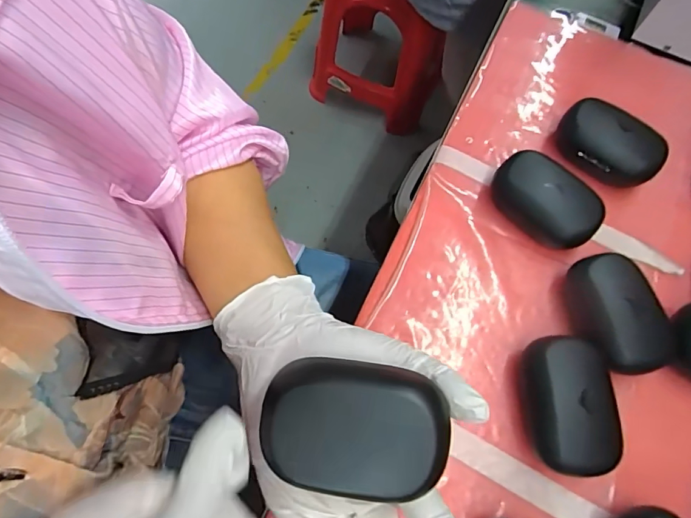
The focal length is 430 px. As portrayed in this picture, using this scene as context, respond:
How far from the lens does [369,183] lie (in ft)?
4.319

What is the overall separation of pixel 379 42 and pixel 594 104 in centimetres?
130.4

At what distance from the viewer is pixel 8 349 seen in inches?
6.36

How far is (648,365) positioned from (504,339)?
93mm

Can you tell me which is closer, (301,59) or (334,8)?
(334,8)

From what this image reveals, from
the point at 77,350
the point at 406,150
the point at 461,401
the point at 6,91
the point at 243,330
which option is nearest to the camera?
the point at 6,91

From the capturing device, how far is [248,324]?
0.799 ft

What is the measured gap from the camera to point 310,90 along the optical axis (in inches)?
53.49

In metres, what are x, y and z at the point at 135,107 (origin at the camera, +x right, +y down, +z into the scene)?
(-0.089, -0.064, 0.183)

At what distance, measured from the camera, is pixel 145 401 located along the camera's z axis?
0.248 m

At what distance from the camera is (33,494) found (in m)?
0.184

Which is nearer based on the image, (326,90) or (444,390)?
(444,390)

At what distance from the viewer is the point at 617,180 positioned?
0.368m

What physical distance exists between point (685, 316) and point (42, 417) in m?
0.395

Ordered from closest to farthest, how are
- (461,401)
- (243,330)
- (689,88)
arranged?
(461,401)
(243,330)
(689,88)

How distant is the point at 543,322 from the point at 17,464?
320 mm

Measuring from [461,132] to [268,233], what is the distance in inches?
8.38

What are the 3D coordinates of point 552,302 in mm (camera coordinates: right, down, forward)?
(159, 34, 333)

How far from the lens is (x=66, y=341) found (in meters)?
0.172

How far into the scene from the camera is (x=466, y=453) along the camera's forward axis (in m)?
0.289

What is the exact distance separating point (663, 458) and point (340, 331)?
0.824 ft

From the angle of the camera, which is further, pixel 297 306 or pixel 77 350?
pixel 297 306

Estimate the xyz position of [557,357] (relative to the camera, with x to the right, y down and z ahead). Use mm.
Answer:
(137, 64, 280)
